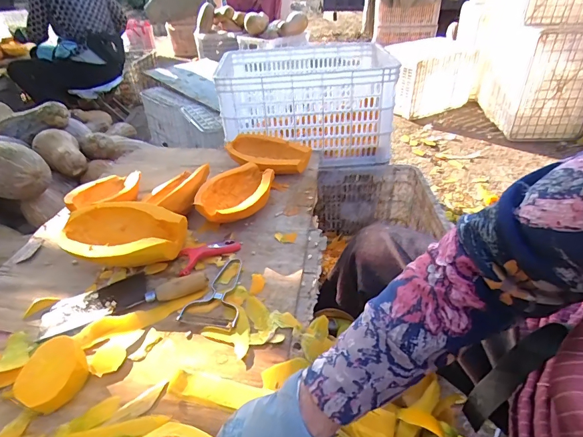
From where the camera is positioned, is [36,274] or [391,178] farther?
[391,178]

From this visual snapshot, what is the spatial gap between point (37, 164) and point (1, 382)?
712mm

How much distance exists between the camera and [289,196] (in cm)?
85.8

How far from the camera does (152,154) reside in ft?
3.459

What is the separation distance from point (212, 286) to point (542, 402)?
1.533 feet

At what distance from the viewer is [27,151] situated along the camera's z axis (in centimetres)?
102.2

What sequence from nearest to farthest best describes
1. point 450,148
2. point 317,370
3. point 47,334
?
1. point 317,370
2. point 47,334
3. point 450,148

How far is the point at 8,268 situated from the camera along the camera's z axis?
2.327 ft

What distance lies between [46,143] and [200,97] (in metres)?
0.638

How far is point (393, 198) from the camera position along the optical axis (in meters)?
1.177

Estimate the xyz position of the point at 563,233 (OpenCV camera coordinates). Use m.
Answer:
(0.176, 0.010, 0.244)

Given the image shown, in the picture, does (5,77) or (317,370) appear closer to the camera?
(317,370)

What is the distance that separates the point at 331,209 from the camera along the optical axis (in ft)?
3.966

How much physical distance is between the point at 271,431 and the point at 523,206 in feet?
0.889

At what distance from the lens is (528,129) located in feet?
5.777

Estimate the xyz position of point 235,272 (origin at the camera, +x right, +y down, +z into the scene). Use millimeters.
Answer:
(-99, 95, 661)

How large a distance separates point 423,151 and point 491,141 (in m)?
0.336

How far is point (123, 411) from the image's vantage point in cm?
47.2

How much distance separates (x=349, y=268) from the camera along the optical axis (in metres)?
0.573

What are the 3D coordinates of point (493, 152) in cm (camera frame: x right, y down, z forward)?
(92.9, -30.6, 172.8)

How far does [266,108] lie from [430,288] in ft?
2.771

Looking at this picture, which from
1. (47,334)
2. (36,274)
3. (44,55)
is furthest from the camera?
(44,55)
